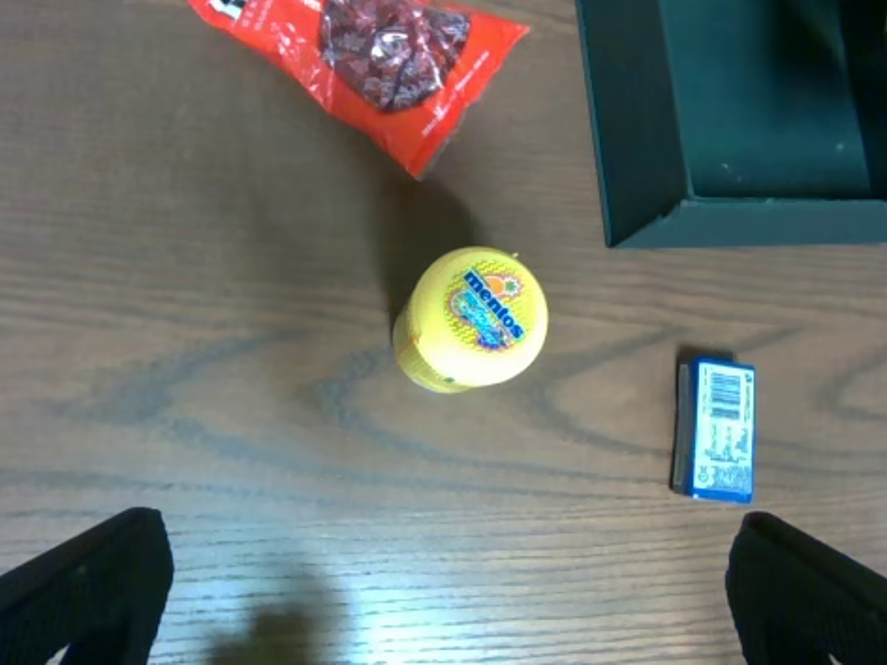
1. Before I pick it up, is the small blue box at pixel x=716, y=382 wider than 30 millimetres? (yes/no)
yes
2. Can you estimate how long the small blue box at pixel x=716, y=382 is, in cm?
The overall length of the small blue box at pixel x=716, y=382 works out to 7.5 centimetres.
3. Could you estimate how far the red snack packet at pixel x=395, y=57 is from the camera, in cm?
The distance from the camera to the red snack packet at pixel x=395, y=57 is 31.9 centimetres.
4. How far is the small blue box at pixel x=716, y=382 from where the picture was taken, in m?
The small blue box at pixel x=716, y=382 sits 0.335 metres from the camera.
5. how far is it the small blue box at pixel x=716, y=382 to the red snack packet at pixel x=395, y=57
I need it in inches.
The distance separating the small blue box at pixel x=716, y=382 and the red snack packet at pixel x=395, y=57 is roughly 9.7 inches.
